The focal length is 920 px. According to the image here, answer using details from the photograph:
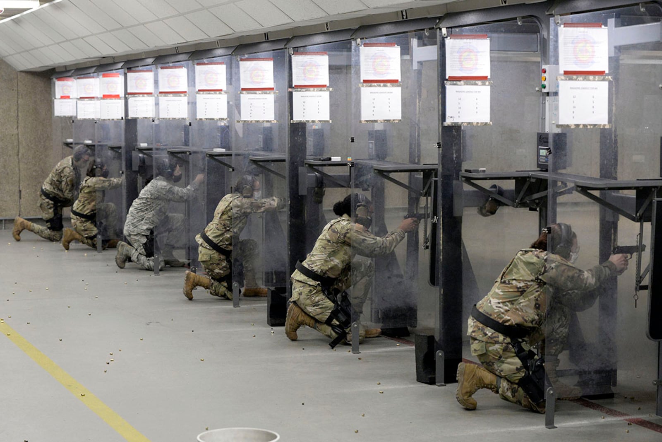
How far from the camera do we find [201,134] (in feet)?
33.8

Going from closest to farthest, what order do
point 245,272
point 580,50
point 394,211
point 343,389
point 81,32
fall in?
point 580,50 < point 343,389 < point 394,211 < point 245,272 < point 81,32

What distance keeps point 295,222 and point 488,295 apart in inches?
118

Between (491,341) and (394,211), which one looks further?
(394,211)

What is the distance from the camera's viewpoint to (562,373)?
5.38m

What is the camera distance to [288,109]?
8.09 meters

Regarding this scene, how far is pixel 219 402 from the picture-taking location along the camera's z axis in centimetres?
574

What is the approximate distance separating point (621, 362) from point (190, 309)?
4763 mm

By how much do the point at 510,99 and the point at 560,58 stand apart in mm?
1129

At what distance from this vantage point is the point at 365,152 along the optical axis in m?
7.13

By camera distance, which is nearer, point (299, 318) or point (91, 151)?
point (299, 318)

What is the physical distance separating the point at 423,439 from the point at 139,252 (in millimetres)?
7226

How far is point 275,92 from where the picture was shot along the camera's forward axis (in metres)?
8.70

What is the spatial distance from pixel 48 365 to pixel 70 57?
7.66 meters

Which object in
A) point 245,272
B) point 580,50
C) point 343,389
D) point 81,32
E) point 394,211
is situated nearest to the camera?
point 580,50

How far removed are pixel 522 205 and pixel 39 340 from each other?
4107mm

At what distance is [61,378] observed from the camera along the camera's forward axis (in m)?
6.34

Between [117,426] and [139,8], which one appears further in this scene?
[139,8]

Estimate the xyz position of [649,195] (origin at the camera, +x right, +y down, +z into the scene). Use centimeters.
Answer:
(175, -14, 507)

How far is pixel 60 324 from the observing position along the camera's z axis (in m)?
8.22

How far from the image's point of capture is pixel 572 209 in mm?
5270

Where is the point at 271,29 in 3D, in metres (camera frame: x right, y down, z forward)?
(-0.52, -1.66, 8.02)

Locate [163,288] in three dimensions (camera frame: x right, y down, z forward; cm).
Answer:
(-186, 75, 1027)
